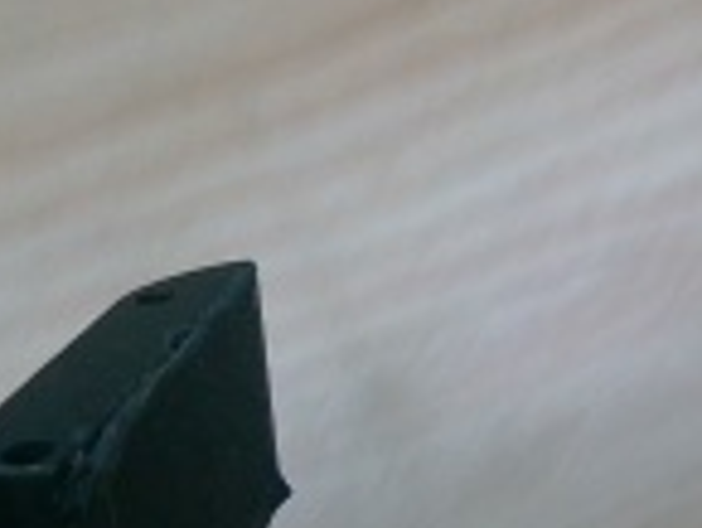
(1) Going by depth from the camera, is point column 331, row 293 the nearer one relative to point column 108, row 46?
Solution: yes
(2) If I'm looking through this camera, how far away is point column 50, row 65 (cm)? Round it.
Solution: 20 cm
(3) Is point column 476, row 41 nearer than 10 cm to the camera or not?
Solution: no
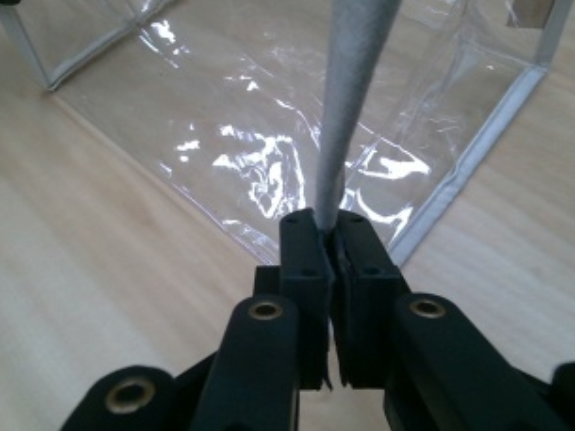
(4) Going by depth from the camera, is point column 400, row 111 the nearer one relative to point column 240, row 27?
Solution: yes
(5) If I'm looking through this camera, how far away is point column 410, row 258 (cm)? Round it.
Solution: 19 cm
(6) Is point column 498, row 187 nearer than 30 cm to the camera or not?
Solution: yes
